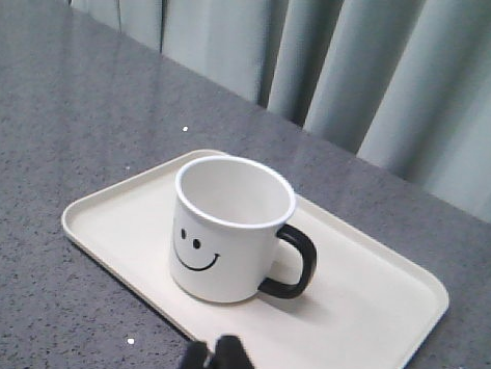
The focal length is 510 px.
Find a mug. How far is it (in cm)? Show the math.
Position in the image: (235, 203)
Endpoints: (242, 158), (242, 299)
Size in pixels = 299 - 158 = 141 px
Actual size ~ 11.6 cm
Depth = focal length * actual size / size in pixels = 510 * 11.6 / 141 = 42.0 cm
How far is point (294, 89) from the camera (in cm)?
69.5
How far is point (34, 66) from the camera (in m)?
0.70
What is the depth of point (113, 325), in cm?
38.4
